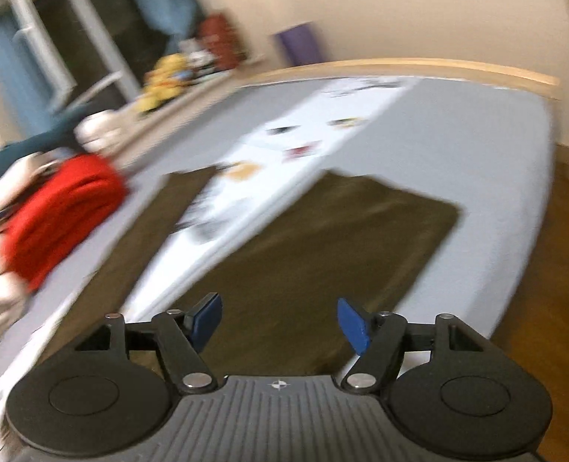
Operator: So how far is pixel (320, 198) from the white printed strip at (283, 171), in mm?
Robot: 141
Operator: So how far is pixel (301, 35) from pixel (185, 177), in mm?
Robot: 988
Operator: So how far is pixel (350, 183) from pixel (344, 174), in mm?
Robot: 35
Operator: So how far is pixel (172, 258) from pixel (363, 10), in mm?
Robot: 1202
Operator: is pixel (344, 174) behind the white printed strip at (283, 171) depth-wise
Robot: no
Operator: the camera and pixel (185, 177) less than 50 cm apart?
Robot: no
